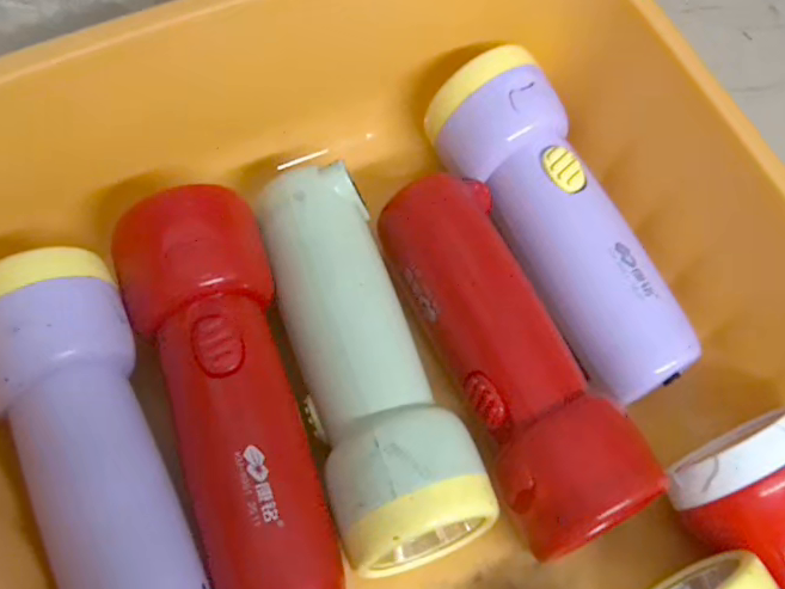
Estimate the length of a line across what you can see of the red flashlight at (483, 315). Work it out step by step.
True span ≈ 12.0 cm
Endpoints: (409, 186), (607, 529)
Span in pixels = sqrt((607 - 409)^2 + (529 - 186)^2) = 396 px
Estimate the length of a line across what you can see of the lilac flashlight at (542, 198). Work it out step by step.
True span ≈ 12.1 cm
Endpoints: (462, 67), (659, 386)
Span in pixels = sqrt((659 - 462)^2 + (386 - 67)^2) = 375 px
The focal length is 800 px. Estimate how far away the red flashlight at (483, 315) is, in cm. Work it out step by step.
Distance = focal length * true span / span in pixels = 800 * 12.0 / 396 = 24.2 cm
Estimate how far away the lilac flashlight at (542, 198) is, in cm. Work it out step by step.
Distance = focal length * true span / span in pixels = 800 * 12.1 / 375 = 25.8 cm
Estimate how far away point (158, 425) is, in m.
0.238
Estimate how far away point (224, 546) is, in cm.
21.1
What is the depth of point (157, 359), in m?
0.241
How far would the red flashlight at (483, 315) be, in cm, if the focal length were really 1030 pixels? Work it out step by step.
Distance = focal length * true span / span in pixels = 1030 * 12.0 / 396 = 31.2 cm
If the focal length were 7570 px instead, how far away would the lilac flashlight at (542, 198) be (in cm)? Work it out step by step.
Distance = focal length * true span / span in pixels = 7570 * 12.1 / 375 = 244.3 cm
